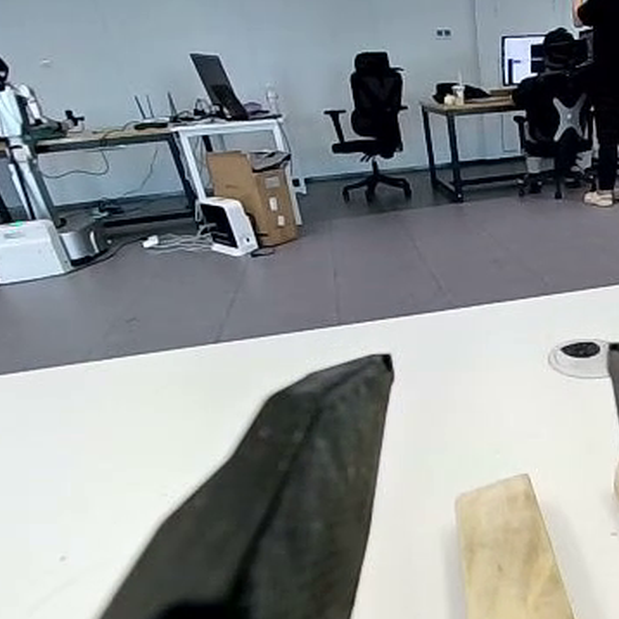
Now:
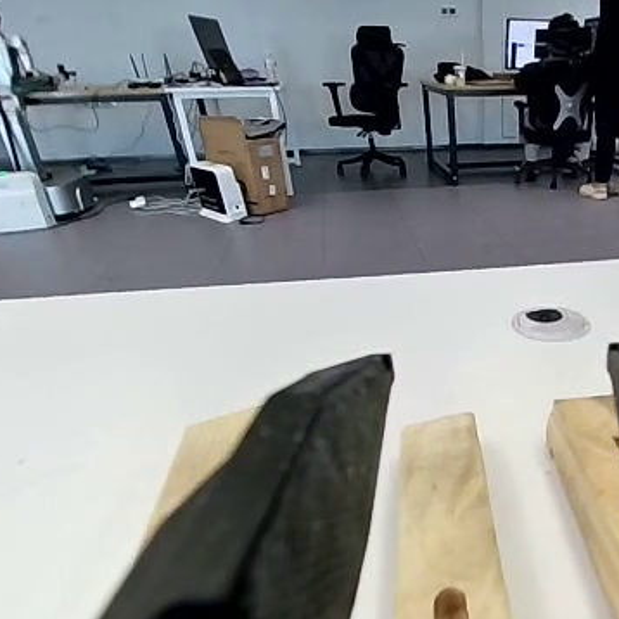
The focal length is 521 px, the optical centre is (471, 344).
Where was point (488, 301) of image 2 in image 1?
[520, 338]
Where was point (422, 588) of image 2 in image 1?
out of view
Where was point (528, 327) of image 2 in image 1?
[566, 364]
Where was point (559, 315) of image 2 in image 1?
[596, 348]
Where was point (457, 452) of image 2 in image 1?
[518, 523]
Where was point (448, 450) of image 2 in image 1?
[508, 522]
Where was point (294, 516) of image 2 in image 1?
on the gripper
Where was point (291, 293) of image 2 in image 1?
[318, 341]
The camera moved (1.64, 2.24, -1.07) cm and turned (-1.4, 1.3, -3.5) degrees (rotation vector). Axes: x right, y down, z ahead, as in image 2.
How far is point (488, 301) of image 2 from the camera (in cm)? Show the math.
Match in image 1: (520, 338)
Lens distortion: small
Without the rotation = (520, 338) rotated by (1.4, -1.3, 3.5) degrees = (509, 328)
Parallax in y = 328 - 301 = 27 px
Pixels from centre = 328 - 344 = -16 px
Depth = (focal length · move down - pixels from centre · move ahead) / parallax = (521 · 2.24 - (-16) · (-1.07)) / 27 = (1167.04 - 17.12) / 27 = 1149.92 / 27 = 42.6 cm
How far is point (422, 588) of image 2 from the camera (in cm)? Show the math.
Match in image 1: out of view, so can't triangulate
Estimated depth ≈ 16.9 cm
